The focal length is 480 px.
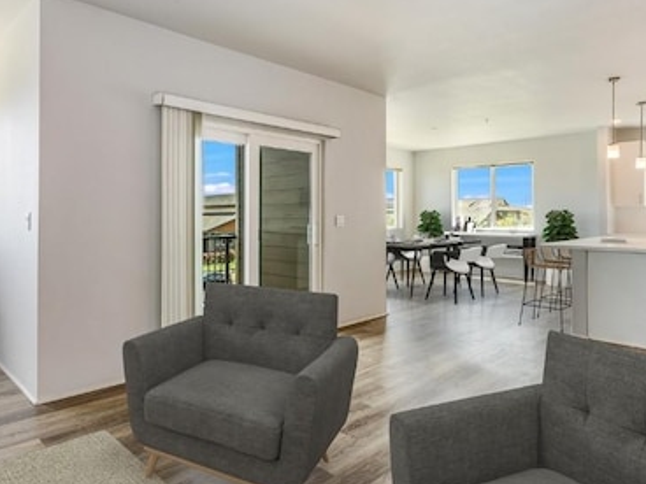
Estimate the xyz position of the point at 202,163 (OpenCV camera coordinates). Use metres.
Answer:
(-1.01, -0.65, 3.93)

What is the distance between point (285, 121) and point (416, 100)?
2.33 m

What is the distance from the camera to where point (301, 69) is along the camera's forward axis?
468 cm

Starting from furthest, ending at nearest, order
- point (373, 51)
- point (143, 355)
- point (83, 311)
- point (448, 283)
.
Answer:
point (448, 283)
point (373, 51)
point (83, 311)
point (143, 355)

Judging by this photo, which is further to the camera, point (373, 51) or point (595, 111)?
point (595, 111)

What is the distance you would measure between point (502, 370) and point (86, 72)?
153 inches

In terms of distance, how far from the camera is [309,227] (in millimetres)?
5008

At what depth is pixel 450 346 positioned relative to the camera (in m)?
4.72

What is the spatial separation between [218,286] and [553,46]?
3.50m

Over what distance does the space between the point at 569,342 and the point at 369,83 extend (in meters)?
4.12

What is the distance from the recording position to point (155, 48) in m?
3.57

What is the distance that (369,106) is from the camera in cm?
565

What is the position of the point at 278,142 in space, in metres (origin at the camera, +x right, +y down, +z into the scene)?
(-0.44, -0.96, 4.60)

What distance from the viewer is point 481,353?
4.51m

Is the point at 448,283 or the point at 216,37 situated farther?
the point at 448,283

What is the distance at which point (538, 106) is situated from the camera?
6402 mm

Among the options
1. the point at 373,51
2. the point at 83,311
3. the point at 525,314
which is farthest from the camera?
the point at 525,314

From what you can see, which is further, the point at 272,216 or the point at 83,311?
the point at 272,216

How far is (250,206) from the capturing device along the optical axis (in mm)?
4366

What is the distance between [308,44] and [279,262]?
2039mm

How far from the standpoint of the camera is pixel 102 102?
3.28 metres

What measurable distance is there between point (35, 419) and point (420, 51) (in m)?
4.02

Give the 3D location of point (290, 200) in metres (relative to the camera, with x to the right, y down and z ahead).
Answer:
(-0.34, -0.42, 4.85)
